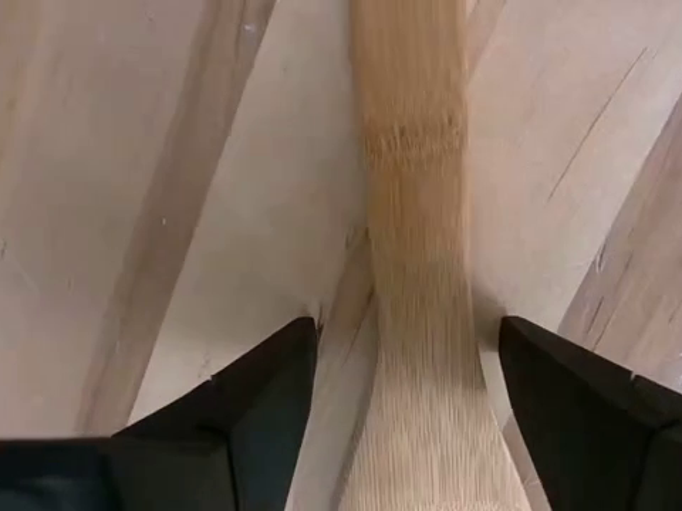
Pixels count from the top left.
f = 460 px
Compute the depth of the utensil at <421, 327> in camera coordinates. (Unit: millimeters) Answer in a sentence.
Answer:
The depth of the utensil at <421, 327> is 103 millimeters.
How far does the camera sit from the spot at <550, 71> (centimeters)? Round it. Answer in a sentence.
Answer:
In camera coordinates, the spot at <550, 71> has a depth of 9 centimeters.
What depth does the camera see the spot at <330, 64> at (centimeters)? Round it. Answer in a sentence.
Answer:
The spot at <330, 64> is at a depth of 9 centimeters.
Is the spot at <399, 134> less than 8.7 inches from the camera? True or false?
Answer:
True
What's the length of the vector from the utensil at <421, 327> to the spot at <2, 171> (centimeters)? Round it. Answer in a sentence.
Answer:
The spot at <2, 171> lies at a distance from the utensil at <421, 327> of about 9 centimeters.
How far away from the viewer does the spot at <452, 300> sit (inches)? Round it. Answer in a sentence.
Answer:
The distance from the camera to the spot at <452, 300> is 4 inches.
